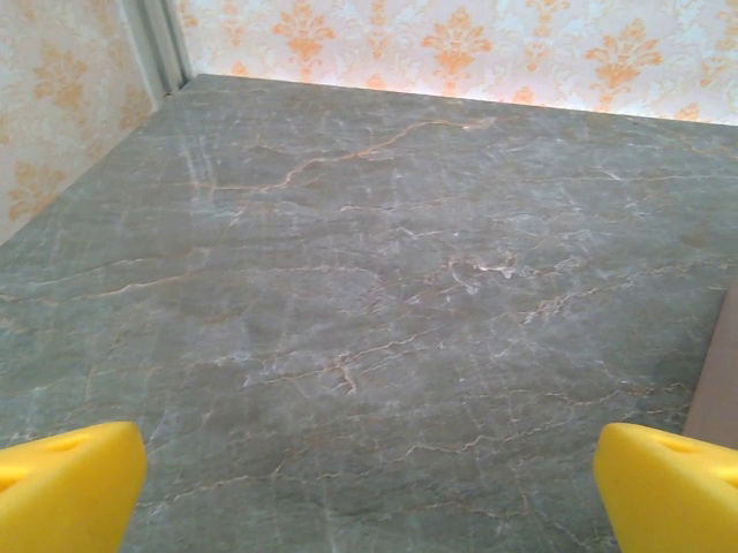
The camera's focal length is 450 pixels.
<question>Please report the distance between the lens and the surface at (482,508). Answer in centimeters. Roughly is fine. Number only.</question>
<answer>17</answer>
<question>What's the camera depth reading for the surface at (632,116) (centimeters)? Roughly is fine. Number only.</question>
<answer>39</answer>
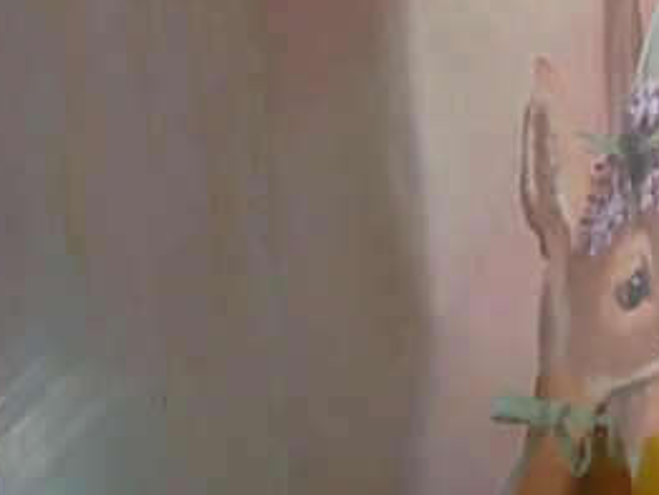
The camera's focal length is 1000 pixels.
<question>Please report the distance between the lens and the surface at (140,450). Answer in centimeters. Roughly is fine. Number only.</question>
<answer>10</answer>
<question>What's the camera depth reading for the surface at (39,248) (centimeters)? Roughly is fine. Number only.</question>
<answer>12</answer>
